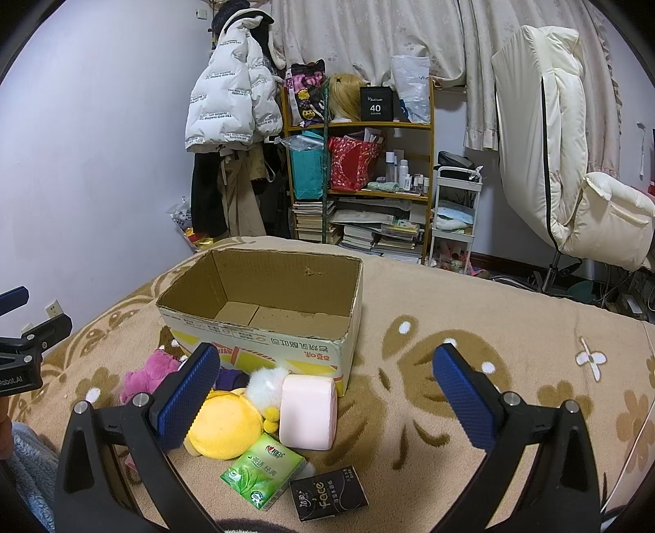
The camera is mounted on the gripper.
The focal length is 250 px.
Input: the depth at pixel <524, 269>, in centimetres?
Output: 111.5 centimetres
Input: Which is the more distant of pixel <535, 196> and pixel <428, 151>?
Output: Pixel <428, 151>
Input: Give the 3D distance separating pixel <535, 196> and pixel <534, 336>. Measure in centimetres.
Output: 52.5 centimetres
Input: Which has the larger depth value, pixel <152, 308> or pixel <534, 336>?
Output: Pixel <152, 308>
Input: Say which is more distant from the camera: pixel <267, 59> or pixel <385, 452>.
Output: Pixel <267, 59>
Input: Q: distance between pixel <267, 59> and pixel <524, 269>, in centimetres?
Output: 179.8 centimetres
